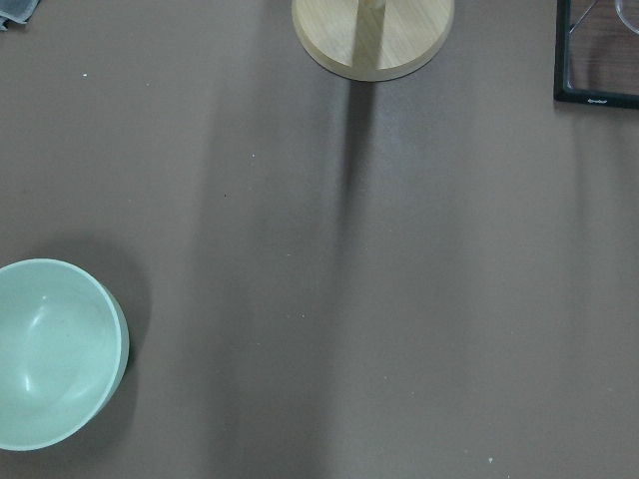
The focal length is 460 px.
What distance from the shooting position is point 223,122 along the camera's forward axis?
1.380 ft

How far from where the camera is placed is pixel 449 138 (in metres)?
0.409

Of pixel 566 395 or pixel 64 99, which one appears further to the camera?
pixel 64 99

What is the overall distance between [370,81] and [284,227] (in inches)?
6.15

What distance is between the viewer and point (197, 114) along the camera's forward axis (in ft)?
1.388

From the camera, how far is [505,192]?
1.305 feet

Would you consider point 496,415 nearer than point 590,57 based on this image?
Yes

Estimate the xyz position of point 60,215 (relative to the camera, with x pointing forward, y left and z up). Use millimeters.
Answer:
(410, 231, 20)

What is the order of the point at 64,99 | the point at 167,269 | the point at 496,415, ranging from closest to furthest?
the point at 496,415 → the point at 167,269 → the point at 64,99

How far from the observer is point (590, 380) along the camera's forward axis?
36.6 centimetres

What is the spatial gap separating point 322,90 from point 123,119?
0.186 metres

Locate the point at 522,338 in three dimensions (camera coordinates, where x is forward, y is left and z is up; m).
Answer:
(0.374, -0.164, -0.082)

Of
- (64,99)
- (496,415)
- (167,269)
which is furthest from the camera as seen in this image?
(64,99)

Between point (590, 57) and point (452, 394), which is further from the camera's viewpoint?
point (590, 57)

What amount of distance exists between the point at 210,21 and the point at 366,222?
24.6 cm

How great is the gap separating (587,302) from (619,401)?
0.079 m

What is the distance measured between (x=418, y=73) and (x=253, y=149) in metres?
0.166

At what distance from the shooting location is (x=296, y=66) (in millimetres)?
429

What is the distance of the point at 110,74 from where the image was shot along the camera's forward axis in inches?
17.11

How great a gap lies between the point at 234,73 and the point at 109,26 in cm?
13.5

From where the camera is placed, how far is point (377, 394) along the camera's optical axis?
14.57 inches

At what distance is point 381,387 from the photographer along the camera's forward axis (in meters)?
0.371

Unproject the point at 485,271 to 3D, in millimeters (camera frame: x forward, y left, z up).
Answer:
(385, -138, -28)
